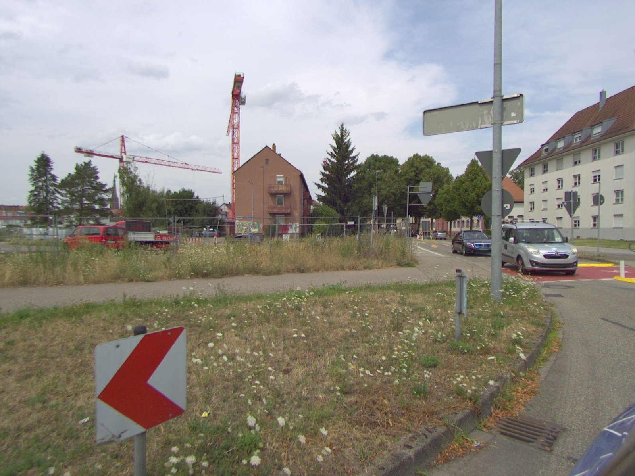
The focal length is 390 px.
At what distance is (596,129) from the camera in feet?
166

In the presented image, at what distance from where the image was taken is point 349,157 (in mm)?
66859

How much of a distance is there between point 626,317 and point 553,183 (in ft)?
200

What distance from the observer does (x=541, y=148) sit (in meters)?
64.8

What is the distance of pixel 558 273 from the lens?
14.1 metres

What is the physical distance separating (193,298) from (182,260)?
5.47 meters

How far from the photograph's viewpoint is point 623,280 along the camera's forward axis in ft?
39.7

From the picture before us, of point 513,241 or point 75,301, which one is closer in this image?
point 75,301

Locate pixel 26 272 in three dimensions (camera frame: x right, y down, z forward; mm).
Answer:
(-8189, 927, 10750)

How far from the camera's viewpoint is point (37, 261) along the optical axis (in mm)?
11067

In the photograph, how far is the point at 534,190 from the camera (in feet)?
215

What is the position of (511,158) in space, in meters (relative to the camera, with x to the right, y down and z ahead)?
(3.86, -1.52, 8.02)

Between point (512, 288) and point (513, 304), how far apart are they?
199cm

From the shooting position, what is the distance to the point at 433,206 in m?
76.8

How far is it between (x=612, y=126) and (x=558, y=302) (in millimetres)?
51678

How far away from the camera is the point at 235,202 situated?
55.9 m

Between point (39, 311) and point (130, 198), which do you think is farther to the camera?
point (130, 198)

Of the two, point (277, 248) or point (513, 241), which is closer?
point (277, 248)

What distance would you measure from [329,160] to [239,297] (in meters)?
60.3

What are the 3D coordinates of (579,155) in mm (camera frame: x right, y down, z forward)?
(34713, -10615, 53841)

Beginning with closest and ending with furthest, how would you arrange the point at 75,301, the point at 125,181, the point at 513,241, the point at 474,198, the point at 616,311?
1. the point at 616,311
2. the point at 75,301
3. the point at 513,241
4. the point at 474,198
5. the point at 125,181

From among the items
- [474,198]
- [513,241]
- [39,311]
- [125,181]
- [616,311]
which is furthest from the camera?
[125,181]

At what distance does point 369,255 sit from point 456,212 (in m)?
53.9
